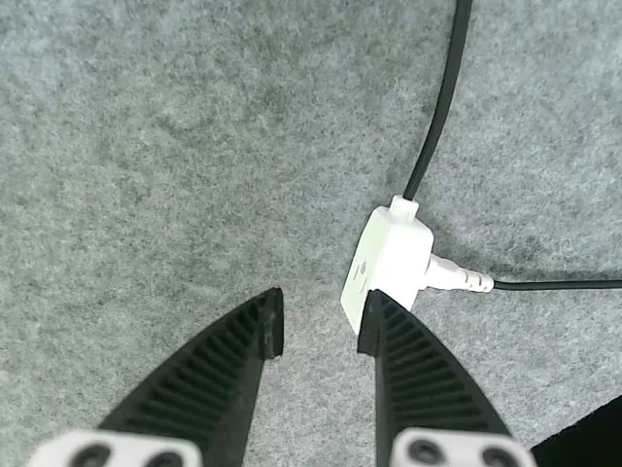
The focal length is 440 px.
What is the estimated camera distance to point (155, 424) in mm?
81

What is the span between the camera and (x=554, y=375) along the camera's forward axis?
0.22 metres

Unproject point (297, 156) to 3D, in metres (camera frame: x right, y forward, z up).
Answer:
(-0.010, 0.184, 0.033)

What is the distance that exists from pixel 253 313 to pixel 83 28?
0.426ft

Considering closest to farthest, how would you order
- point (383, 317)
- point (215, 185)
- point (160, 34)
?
point (383, 317)
point (160, 34)
point (215, 185)

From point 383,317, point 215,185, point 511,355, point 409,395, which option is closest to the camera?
point 409,395

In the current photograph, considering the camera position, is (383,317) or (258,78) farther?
(258,78)

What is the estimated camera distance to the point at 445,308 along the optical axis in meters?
0.21

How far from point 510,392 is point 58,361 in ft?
0.75

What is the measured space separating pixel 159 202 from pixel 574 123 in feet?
0.58

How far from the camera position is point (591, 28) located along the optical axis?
0.17 m

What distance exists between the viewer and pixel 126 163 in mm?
184

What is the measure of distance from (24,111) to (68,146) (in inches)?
0.80

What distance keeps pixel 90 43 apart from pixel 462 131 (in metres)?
0.15

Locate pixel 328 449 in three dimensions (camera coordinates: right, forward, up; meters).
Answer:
(0.004, 0.239, -0.117)

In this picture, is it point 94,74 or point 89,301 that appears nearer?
point 94,74

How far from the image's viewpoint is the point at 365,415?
0.23 m

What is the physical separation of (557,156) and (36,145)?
0.709 ft

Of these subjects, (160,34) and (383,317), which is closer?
(383,317)

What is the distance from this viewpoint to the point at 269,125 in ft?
0.59

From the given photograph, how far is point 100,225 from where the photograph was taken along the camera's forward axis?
0.635 ft

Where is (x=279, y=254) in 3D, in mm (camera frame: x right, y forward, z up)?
(-19, 199, -9)

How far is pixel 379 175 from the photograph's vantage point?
0.19m
